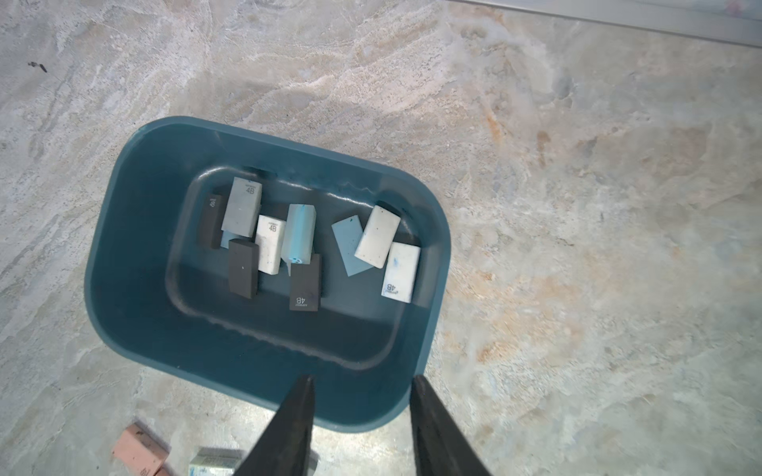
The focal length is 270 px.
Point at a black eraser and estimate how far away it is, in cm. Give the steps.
Position in the image: (305, 273)
Endpoints: (304, 310), (306, 264)
Apparent span = √((306 - 304)² + (310 - 264)²) = 46 px
Real span ≈ 3.6 cm
Depth = focal length · real span / apparent span = 270 · 3.6 / 46 = 21.1 cm
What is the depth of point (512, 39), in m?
0.24
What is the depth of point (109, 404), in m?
0.25
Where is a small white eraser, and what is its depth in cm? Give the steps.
Position in the image: (382, 225)
Endpoints: (367, 262), (388, 211)
Apparent span = √((388 - 367)² + (262 - 211)²) = 55 px
Real span ≈ 4.4 cm
Depth = focal length · real span / apparent span = 270 · 4.4 / 55 = 21.6 cm
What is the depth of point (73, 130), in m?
0.27
